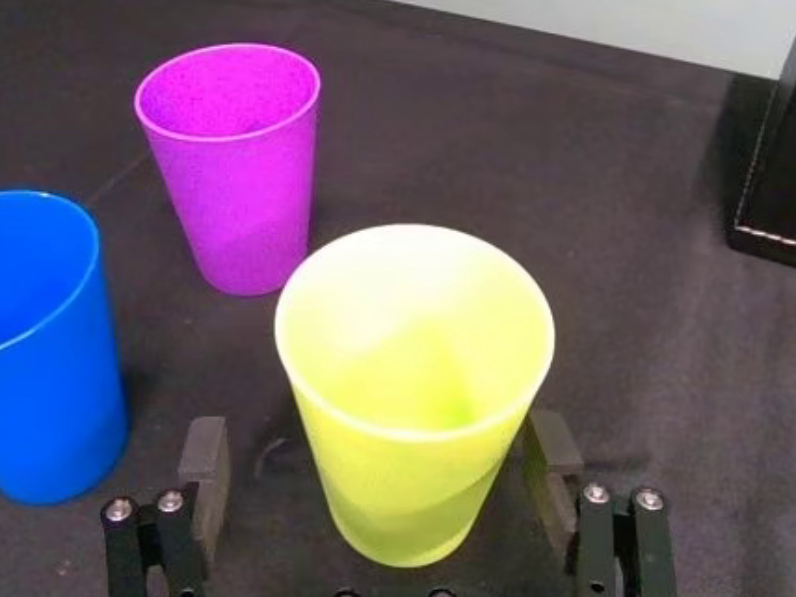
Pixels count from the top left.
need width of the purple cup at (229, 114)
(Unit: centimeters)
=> 5
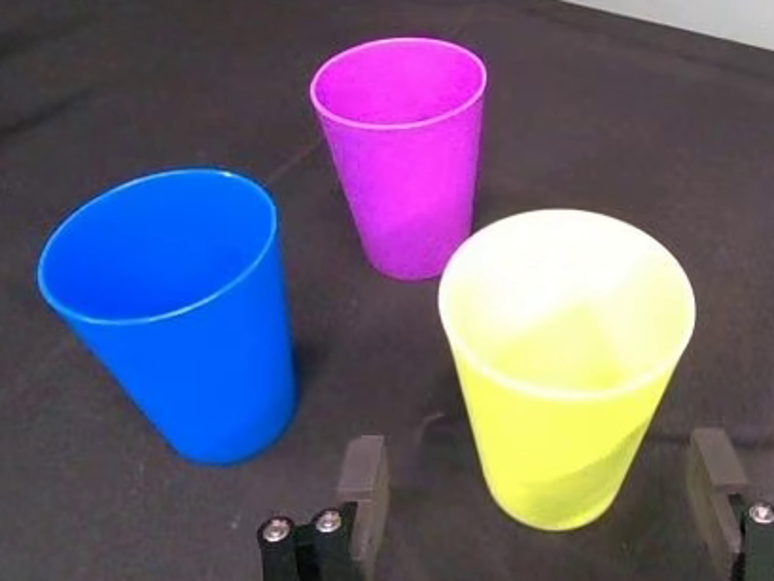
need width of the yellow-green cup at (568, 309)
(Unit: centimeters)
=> 6
